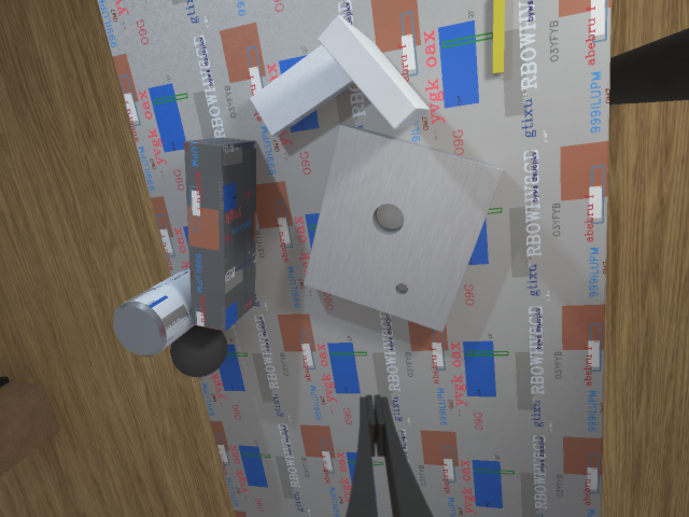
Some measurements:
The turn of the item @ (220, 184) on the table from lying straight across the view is 86 deg.
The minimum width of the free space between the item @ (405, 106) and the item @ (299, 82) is 0.010 meters.
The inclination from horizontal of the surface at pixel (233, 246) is 90 deg.
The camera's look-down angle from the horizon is 67 deg.
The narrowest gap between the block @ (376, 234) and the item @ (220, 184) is 0.072 meters.
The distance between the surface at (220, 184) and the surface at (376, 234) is 0.169 meters.
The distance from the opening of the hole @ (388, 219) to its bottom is 0.025 meters.
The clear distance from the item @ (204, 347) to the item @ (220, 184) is 0.028 meters.
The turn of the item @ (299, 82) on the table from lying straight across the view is 31 deg.
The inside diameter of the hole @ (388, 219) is 0.033 meters.
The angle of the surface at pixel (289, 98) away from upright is 90 deg.
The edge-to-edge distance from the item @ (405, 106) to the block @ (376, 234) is 0.016 meters.
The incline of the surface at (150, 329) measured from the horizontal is 0 deg.
